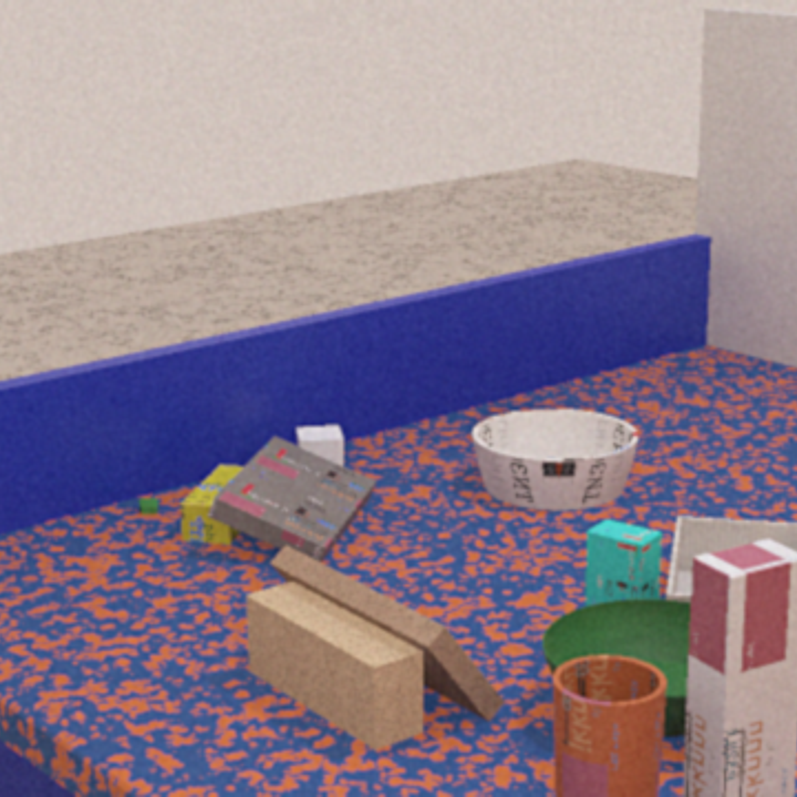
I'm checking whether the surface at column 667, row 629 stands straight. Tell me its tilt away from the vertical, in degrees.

33

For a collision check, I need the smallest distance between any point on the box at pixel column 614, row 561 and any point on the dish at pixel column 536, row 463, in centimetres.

17.1

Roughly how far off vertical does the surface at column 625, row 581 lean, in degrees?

0

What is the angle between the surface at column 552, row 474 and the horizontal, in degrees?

79

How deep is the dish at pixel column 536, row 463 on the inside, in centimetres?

3.8

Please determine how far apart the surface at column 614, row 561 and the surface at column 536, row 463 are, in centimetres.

20.7

